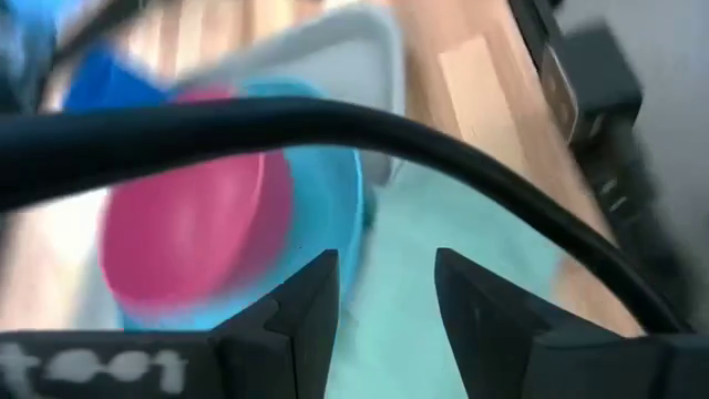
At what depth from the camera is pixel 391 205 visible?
0.743 ft

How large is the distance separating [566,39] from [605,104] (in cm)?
3.8

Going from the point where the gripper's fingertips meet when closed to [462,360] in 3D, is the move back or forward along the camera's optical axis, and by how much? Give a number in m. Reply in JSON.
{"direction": "back", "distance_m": 0.023}

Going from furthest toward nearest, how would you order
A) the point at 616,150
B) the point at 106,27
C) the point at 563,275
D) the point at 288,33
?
the point at 106,27 → the point at 288,33 → the point at 563,275 → the point at 616,150

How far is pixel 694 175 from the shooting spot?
172mm

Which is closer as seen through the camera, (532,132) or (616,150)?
(616,150)

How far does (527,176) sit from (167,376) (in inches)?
8.42

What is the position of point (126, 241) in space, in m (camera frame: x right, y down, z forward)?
(-0.143, 0.024, 0.221)

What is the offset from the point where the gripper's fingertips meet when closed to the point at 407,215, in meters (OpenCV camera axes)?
(0.021, -0.011, 0.113)

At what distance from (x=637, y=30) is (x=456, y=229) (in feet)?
0.511

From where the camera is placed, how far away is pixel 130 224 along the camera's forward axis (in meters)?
0.225

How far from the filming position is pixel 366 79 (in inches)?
11.50

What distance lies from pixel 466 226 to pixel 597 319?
77 mm

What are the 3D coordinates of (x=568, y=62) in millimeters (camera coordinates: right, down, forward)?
(98, -65, 164)

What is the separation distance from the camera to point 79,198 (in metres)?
0.489

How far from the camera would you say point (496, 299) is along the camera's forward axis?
7.2 cm

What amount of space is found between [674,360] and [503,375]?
0.036 meters

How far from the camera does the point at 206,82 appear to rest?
38.5cm

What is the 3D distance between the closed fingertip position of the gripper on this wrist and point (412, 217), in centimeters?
11.4

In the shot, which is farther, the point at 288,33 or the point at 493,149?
the point at 288,33

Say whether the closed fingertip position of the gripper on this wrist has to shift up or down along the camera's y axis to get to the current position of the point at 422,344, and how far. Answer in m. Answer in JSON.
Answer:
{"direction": "down", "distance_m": 0.061}

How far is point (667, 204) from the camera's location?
17.1 cm

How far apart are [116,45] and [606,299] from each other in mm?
726

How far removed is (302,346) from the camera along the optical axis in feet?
0.205

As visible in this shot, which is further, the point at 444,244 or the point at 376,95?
the point at 376,95

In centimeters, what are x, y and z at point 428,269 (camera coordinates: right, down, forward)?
(4.2, 3.9, 21.1)

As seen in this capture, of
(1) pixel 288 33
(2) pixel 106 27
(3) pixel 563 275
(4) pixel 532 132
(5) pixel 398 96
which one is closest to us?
(3) pixel 563 275
